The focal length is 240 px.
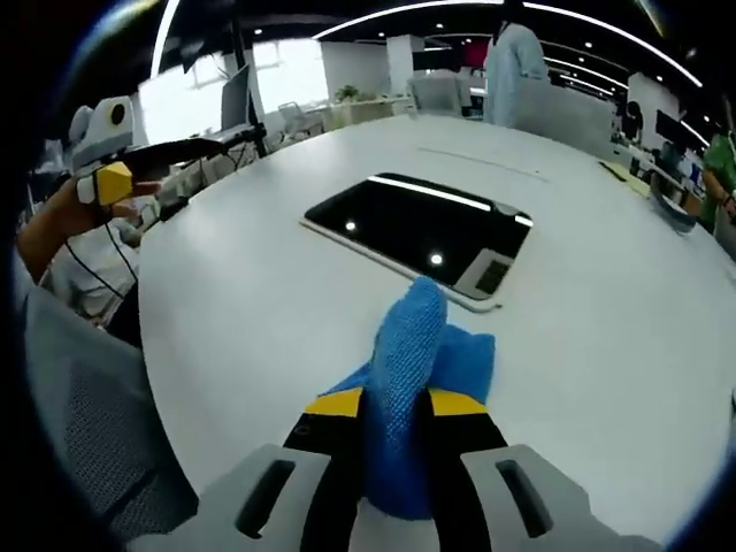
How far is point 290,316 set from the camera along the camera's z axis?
0.17 m

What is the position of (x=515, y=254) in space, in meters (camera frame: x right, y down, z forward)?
(0.119, -0.024, 0.193)

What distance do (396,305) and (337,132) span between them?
2.725 feet

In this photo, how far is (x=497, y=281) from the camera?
0.17 meters

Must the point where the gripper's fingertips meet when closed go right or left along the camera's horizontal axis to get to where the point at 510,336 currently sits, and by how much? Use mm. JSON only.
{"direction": "right", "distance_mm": 75}

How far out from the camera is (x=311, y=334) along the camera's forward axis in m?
0.16

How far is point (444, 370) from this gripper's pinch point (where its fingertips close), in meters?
0.03

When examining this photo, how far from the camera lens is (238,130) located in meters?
0.59

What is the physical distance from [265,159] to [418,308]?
0.72m

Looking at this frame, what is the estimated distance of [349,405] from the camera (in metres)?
0.09

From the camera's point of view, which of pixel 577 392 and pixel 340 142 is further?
pixel 340 142

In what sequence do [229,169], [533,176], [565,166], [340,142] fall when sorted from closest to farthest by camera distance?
[533,176] → [565,166] → [340,142] → [229,169]

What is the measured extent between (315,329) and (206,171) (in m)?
3.70

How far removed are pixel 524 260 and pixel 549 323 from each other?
7.0 cm

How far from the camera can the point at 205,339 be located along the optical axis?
0.16 meters

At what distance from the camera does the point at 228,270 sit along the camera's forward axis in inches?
8.87

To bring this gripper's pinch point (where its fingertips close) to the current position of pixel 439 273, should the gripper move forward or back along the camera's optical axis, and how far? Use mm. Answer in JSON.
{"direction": "forward", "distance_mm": 59}

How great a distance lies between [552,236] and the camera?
0.22 metres

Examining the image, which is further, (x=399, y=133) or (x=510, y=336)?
(x=399, y=133)

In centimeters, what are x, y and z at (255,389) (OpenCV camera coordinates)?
(-8.3, 7.1, 13.3)

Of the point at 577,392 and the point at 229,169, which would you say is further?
the point at 229,169

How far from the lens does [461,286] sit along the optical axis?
0.570 ft

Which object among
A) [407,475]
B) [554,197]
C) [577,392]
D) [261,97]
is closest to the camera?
[407,475]

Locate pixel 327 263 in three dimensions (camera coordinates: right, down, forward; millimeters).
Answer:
(-49, -16, 214)

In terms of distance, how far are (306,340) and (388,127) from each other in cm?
80.8

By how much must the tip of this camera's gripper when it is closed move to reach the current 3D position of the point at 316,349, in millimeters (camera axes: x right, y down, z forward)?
(-55, -11, 26)

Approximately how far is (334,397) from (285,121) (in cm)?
424.7
